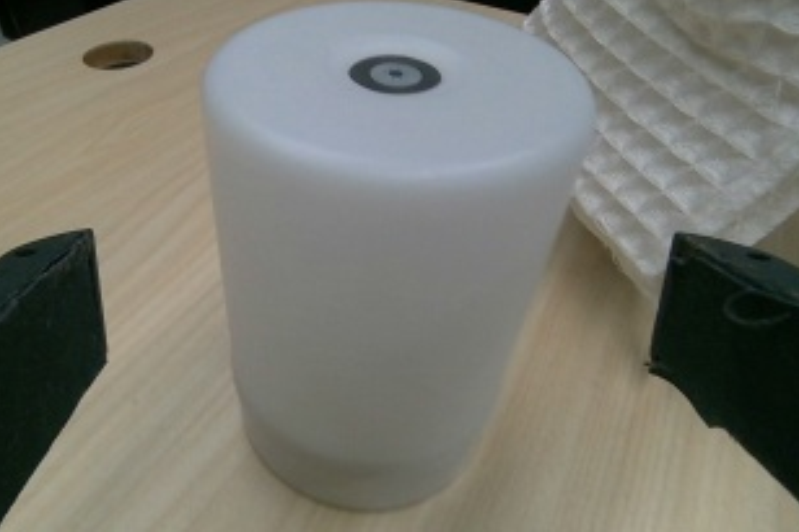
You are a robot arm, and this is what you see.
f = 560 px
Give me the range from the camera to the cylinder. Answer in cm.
10.3 cm

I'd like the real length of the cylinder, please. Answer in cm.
14.0 cm

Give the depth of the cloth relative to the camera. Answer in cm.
16.9 cm

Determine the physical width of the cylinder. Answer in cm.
7.6 cm

